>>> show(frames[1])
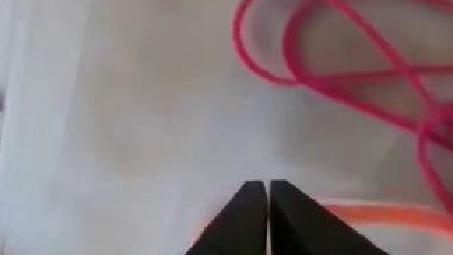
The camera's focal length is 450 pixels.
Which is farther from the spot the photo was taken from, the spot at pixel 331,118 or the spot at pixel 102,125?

the spot at pixel 102,125

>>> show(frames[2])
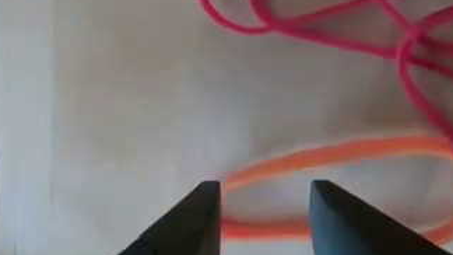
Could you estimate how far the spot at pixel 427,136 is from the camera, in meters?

0.111 meters

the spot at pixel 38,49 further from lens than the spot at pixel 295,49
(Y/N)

Y

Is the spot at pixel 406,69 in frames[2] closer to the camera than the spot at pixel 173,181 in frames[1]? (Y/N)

Y

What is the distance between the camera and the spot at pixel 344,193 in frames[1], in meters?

0.119 meters

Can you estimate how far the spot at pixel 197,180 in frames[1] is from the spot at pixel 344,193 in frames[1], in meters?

0.042 meters

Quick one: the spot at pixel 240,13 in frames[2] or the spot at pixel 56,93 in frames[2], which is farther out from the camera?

the spot at pixel 56,93 in frames[2]

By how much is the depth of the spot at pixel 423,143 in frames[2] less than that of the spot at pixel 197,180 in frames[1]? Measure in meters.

0.023 meters

